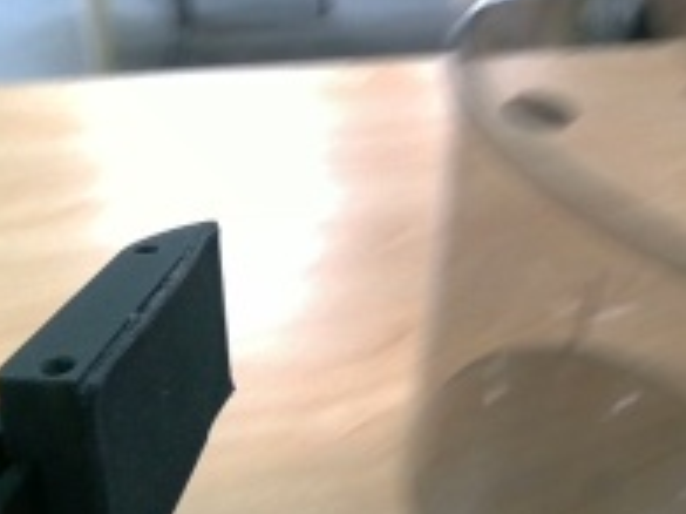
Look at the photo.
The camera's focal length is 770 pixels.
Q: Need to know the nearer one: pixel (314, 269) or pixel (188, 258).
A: Pixel (188, 258).
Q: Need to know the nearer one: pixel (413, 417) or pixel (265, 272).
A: Pixel (413, 417).
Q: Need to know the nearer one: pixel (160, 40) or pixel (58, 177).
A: Pixel (58, 177).
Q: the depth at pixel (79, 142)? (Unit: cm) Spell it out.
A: Forty-two centimetres.
